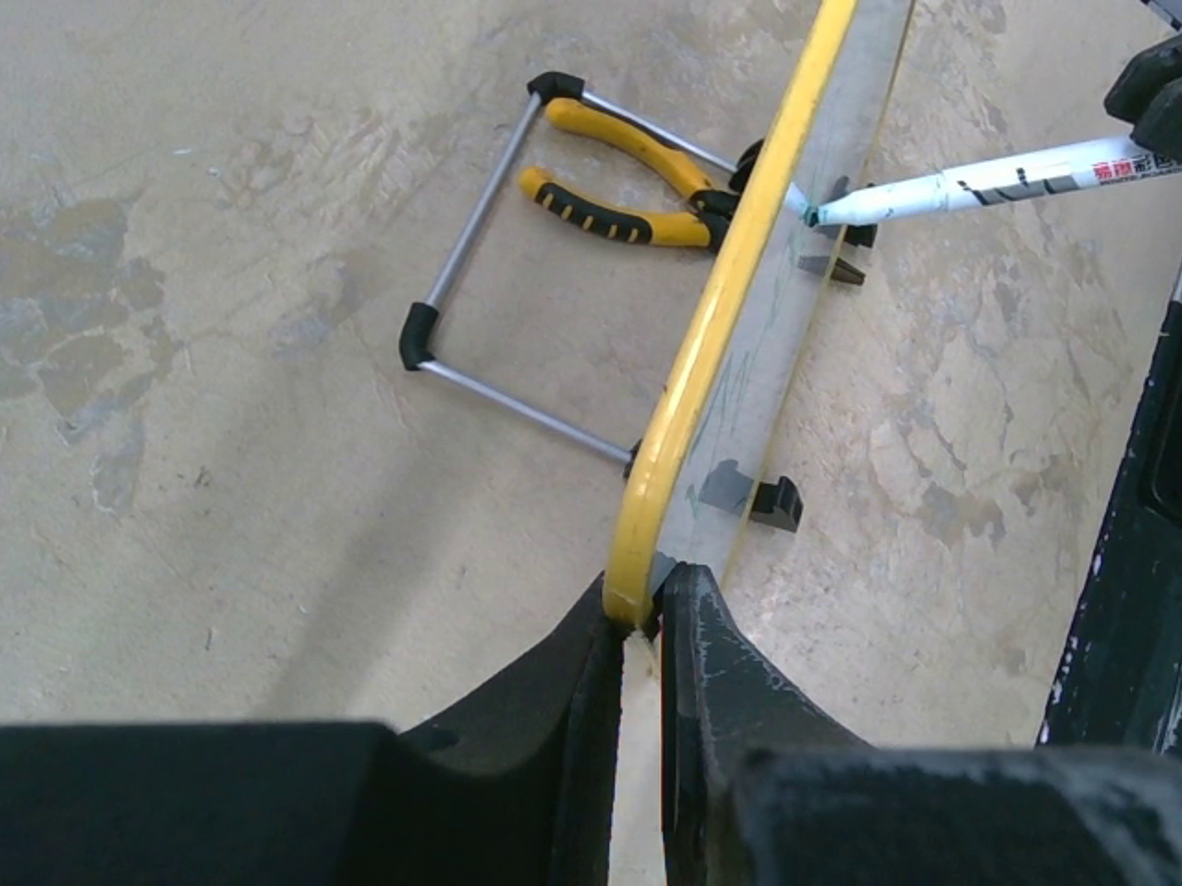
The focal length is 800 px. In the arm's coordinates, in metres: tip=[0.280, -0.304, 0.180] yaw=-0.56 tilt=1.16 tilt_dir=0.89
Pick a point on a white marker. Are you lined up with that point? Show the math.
White marker: pixel (1109, 161)
Going straight down, the gripper lands at: (552, 639)
Error right in the picture ≈ 0.092 m
Error up in the picture ≈ 0.091 m
Picture right, in the arm's axes = (cos(yaw), sin(yaw)) = (cos(-0.56), sin(-0.56)) = (0.847, -0.531)
Picture up, in the arm's axes = (-sin(yaw), cos(yaw)) = (0.531, 0.847)
Move = error right · picture right + error up · picture up = 0.092 · (0.847, -0.531) + 0.091 · (0.531, 0.847) = (0.126, 0.028) m
New position = tip + move = (0.280, -0.304) + (0.126, 0.028) = (0.406, -0.276) m
Length of the move = √(0.126² + 0.028²) = 0.129 m
Lined up (within 0.02 m)? 0.129 ≥ 0.02, so no
